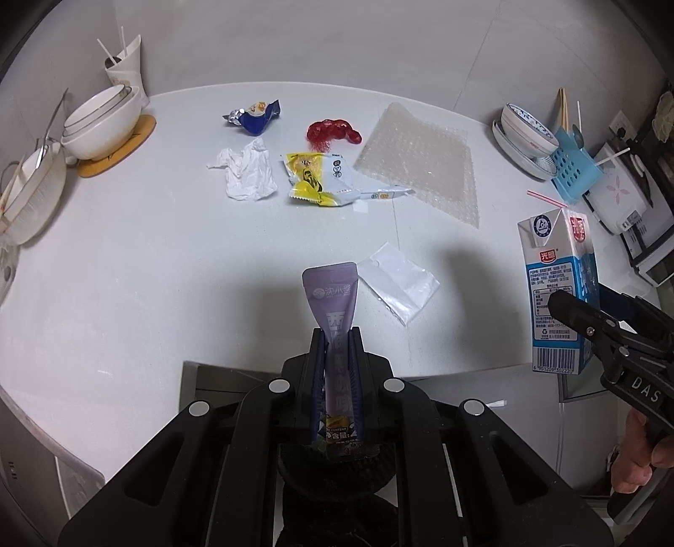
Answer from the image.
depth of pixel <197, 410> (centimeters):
6.2
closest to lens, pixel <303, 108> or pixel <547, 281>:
pixel <547, 281>
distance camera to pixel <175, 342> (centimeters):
19.9
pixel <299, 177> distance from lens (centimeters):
28.2
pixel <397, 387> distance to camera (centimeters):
7.5
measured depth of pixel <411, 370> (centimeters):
21.6
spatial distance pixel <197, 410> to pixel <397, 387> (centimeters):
6.2
